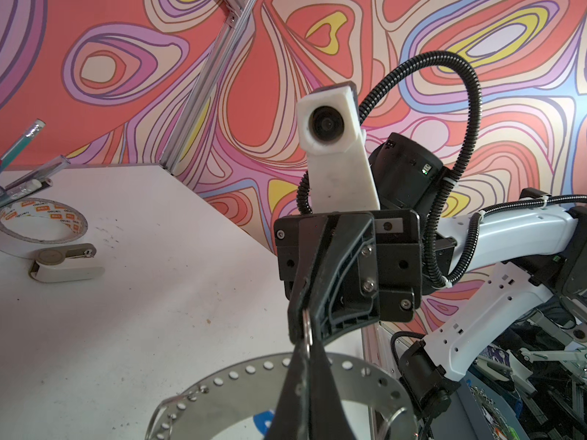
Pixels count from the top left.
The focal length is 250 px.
**Work out whether the beige tape roll or pixel 459,220 is the more distant one.**
The beige tape roll.

**How far from pixel 554,118 is pixel 219,236, in centimetres? A rough figure will do.**
Around 85cm.

**Between pixel 182,75 and the small white-and-grey gadget at 67,268, how far is it, in centimetres? A rough figure will do.**
Around 53cm.

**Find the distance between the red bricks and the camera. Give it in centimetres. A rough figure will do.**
I can't find the red bricks in this picture.

